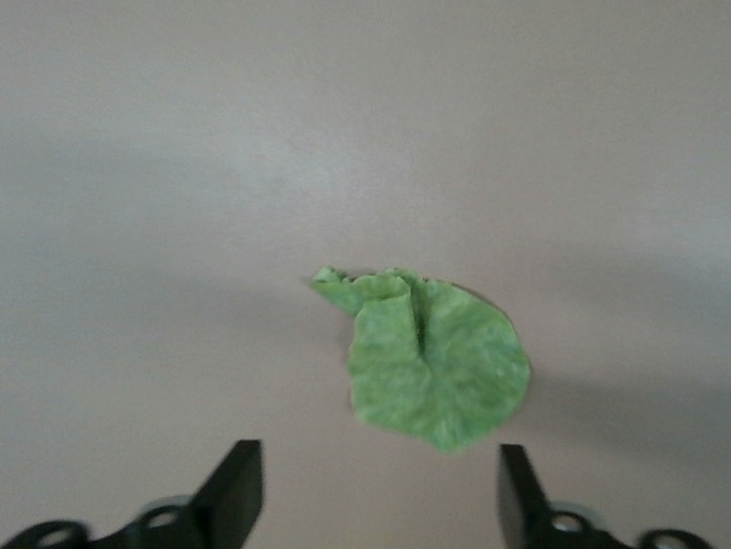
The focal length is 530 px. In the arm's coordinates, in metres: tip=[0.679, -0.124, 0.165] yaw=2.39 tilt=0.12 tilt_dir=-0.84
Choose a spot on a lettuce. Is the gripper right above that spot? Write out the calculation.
Lettuce: at (435, 370)
Going straight down, the gripper lands at: (429, 359)
Gap right in the picture ≈ 0.003 m
Gap up in the picture ≈ -0.006 m
Picture right, in the arm's axes = (cos(yaw), sin(yaw)) = (cos(2.39), sin(2.39)) = (-0.731, 0.683)
Picture up, in the arm's axes = (-sin(yaw), cos(yaw)) = (-0.683, -0.731)
Move = gap right × picture right + gap up × picture up = 0.003 × (-0.731, 0.683) + (-0.006) × (-0.683, -0.731) = (0.002, 0.006) m
New position = tip + move = (0.679, -0.124) + (0.002, 0.006) = (0.681, -0.118) m
Distance to move = √(0.002² + 0.006²) = 0.006 m
Lined up (within 0.02 m)? 0.006 < 0.02, so yes
